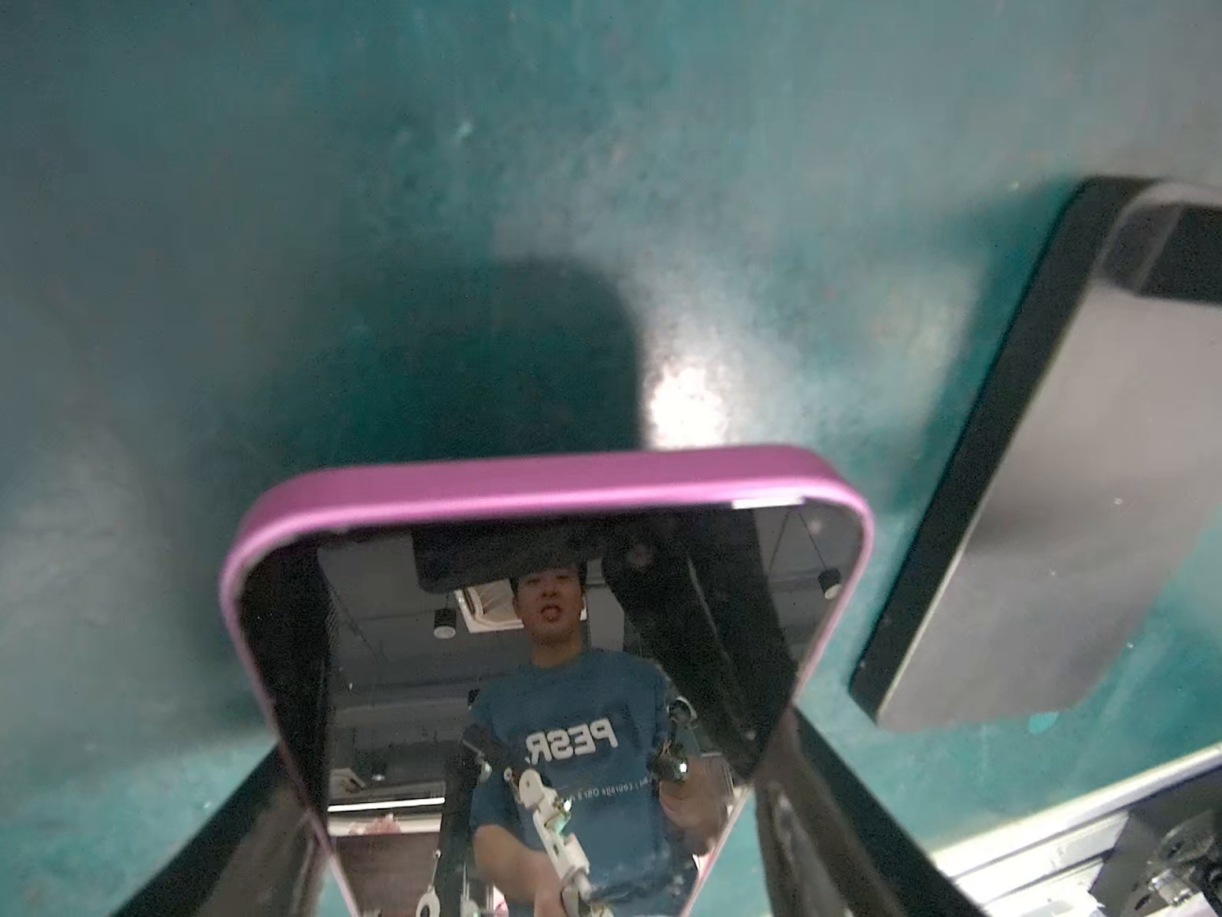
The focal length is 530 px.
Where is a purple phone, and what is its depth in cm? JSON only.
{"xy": [528, 643], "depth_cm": 6.8}
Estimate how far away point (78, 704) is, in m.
0.085
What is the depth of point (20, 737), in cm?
8.5
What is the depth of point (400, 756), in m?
0.076
